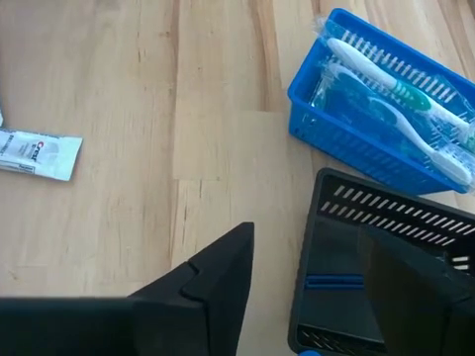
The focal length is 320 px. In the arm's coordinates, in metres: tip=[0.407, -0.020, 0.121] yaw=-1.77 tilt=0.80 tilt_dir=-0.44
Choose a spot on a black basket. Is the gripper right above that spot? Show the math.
Black basket: pixel (466, 238)
Where the gripper would land: (252, 278)
Gap right in the image ≈ 0.163 m
Gap up in the image ≈ 0.031 m
Image right, in the arm's axes = (cos(yaw), sin(yaw)) = (cos(-1.77), sin(-1.77)) = (-0.198, -0.980)
Image up, in the arm's axes = (-sin(yaw), cos(yaw)) = (0.980, -0.198)
Move = gap right * image right + gap up * image up = 0.163 * (-0.198, -0.980) + 0.031 * (0.980, -0.198) = (-0.002, -0.166) m
Goal = tip + move = (0.407, -0.020) + (-0.002, -0.166) = (0.405, -0.186) m
Distance to move = sqrt((-0.002)^2 + (-0.166)^2) = 0.166 m
Lined up (within 0.02 m)? 0.166 >= 0.02, so no
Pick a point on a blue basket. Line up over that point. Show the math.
Blue basket: pixel (319, 129)
Where the gripper would land: (252, 278)
Gap right in the image ≈ 0.042 m
Gap up in the image ≈ 0.107 m
Image right, in the arm's axes = (cos(yaw), sin(yaw)) = (cos(-1.77), sin(-1.77)) = (-0.198, -0.980)
Image up, in the arm's axes = (-sin(yaw), cos(yaw)) = (0.980, -0.198)
Move = gap right * image right + gap up * image up = 0.042 * (-0.198, -0.980) + 0.107 * (0.980, -0.198) = (0.097, -0.062) m
Goal = tip + move = (0.407, -0.020) + (0.097, -0.062) = (0.504, -0.082) m
Distance to move = sqrt(0.097^2 + (-0.062)^2) = 0.115 m
Already lined up (within 0.02 m)? 0.115 >= 0.02, so no
